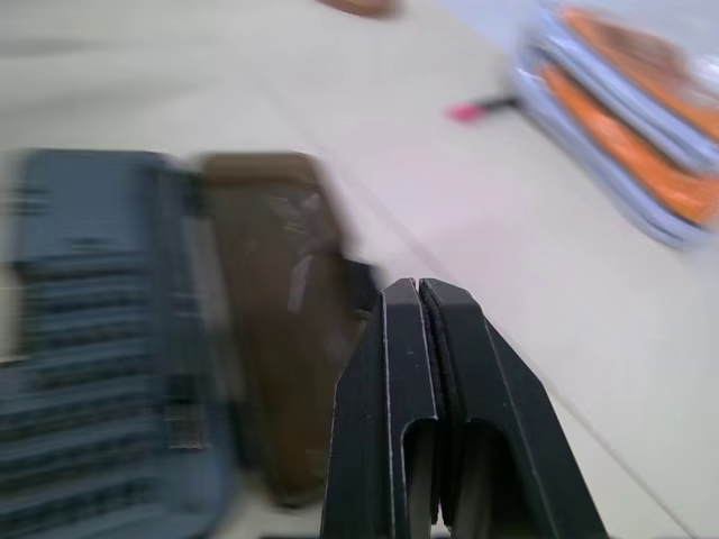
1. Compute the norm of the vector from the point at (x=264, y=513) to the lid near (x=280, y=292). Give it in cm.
10.8 centimetres
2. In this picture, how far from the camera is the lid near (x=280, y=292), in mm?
240 millimetres
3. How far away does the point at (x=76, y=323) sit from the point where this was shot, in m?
0.185 metres
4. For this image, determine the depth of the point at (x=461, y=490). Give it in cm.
6.3 centimetres
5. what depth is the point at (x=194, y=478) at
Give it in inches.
6.3 inches
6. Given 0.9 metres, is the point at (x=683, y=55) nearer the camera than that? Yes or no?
yes
